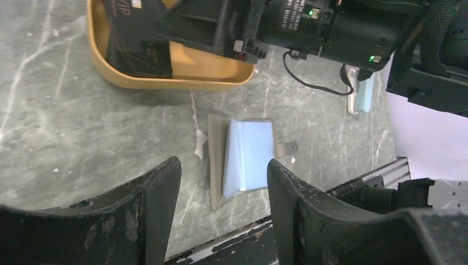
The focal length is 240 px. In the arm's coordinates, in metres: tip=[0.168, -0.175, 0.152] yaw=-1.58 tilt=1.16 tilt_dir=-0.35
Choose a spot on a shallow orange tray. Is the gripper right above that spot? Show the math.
Shallow orange tray: at (207, 72)
Spot straight below the gripper: (148, 164)
Gap right in the image ≈ 0.068 m
Gap up in the image ≈ 0.124 m
Image right, in the arm's axes = (cos(yaw), sin(yaw)) = (cos(-1.58), sin(-1.58)) = (-0.009, -1.000)
Image up, in the arm's axes = (-sin(yaw), cos(yaw)) = (1.000, -0.009)
Move = gap right × image right + gap up × image up = 0.068 × (-0.009, -1.000) + 0.124 × (1.000, -0.009) = (0.123, -0.069) m
New position = tip + move = (0.168, -0.175) + (0.123, -0.069) = (0.291, -0.244) m
Length of the move = √(0.123² + (-0.069)²) = 0.141 m
Lined up (within 0.02 m)? 0.141 ≥ 0.02, so no
